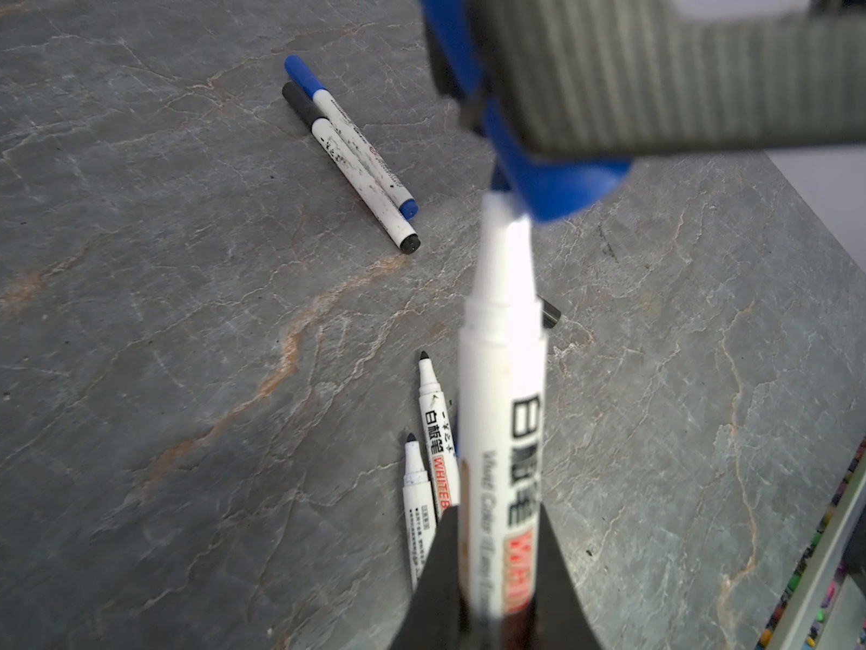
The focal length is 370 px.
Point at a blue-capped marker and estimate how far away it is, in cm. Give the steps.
Position in the image: (296, 66)
Endpoints: (287, 57), (415, 214)
Size in the image = √((415 − 287)² + (214 − 57)²) = 203 px
True size ≈ 14.2 cm
Distance from the camera = focal length × true size ÷ size in the image = 370 × 14.2 ÷ 203 = 25.9 cm
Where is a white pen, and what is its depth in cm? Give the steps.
Position in the image: (400, 231)
Endpoints: (287, 82), (415, 250)
Size in the image = √((415 − 287)² + (250 − 82)²) = 211 px
True size ≈ 14.1 cm
Distance from the camera = focal length × true size ÷ size in the image = 370 × 14.1 ÷ 211 = 24.7 cm
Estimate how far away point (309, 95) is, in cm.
25.1
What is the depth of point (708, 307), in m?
0.318
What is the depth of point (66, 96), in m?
0.205
